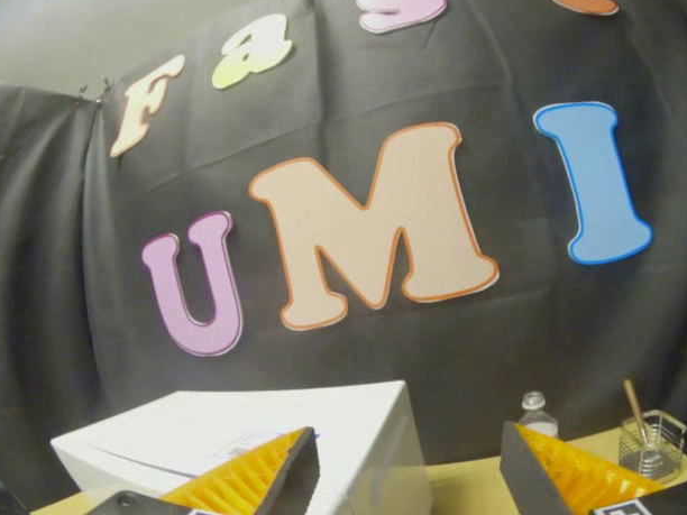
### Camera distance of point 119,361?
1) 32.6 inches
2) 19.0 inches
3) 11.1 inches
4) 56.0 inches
1

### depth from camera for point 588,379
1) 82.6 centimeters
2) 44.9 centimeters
2

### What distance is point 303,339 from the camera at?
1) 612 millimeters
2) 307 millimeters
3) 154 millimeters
1

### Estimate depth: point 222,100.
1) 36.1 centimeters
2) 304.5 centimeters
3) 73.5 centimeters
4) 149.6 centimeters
3

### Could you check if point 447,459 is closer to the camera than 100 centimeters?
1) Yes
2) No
1

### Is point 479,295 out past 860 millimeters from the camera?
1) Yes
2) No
2

